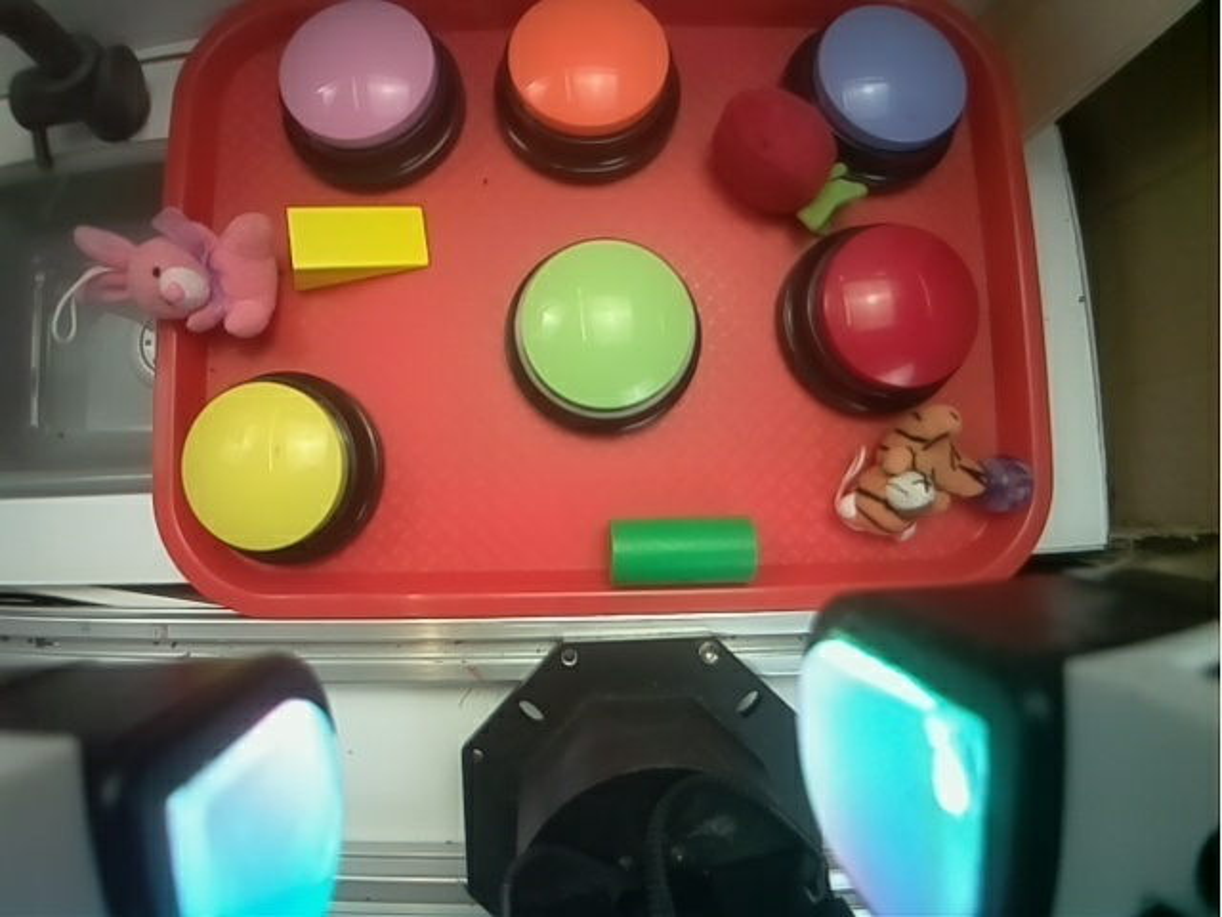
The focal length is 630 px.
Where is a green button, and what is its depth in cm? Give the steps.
Pixel: (604, 333)
Edge pixels: (604, 239), (604, 432)
Size in pixels = 432 - 239 = 193 px
Actual size ~ 8.2 cm
Depth = focal length * actual size / size in pixels = 630 * 8.2 / 193 = 26.8 cm
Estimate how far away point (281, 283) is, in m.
0.291
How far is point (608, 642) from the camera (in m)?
0.270
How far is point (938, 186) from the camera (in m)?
0.303
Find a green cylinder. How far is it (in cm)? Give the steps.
Pixel: (684, 553)
Edge pixels: (610, 552), (758, 552)
Size in pixels = 758 - 610 = 148 px
Actual size ~ 6.2 cm
Depth = focal length * actual size / size in pixels = 630 * 6.2 / 148 = 26.4 cm
